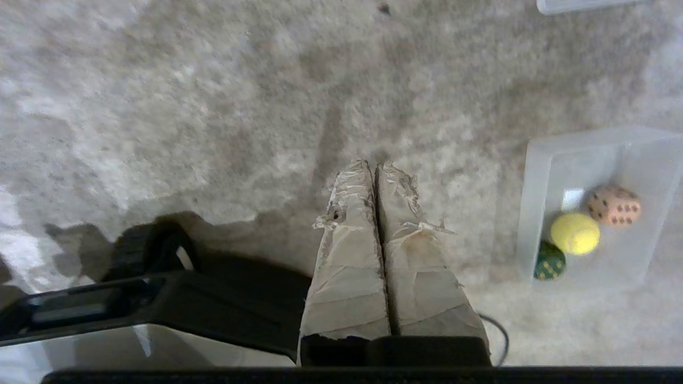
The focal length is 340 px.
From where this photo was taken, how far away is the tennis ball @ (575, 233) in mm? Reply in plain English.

Maybe 536 millimeters.

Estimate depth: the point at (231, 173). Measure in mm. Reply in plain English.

Its depth is about 544 millimeters.

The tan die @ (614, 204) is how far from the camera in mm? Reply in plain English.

516 millimeters from the camera.

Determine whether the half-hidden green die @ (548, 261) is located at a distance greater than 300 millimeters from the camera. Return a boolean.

true

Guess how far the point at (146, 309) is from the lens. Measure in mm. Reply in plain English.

Roughly 363 millimeters from the viewpoint.

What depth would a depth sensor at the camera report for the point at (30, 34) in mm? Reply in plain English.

Somewhere near 448 millimeters.

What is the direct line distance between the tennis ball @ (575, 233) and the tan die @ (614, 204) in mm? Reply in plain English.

approx 69 millimeters

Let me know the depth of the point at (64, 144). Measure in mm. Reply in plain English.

It's about 520 millimeters away.

